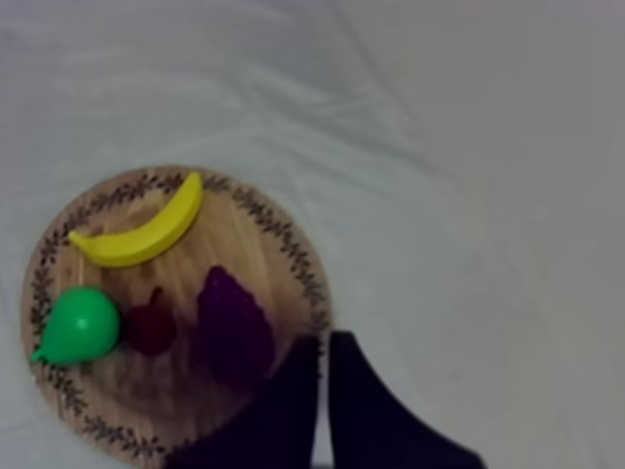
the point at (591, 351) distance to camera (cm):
47.5
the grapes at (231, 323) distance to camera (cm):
42.8
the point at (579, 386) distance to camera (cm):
49.9
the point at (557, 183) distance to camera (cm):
46.6
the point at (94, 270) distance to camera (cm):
43.9
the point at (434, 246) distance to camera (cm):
53.7
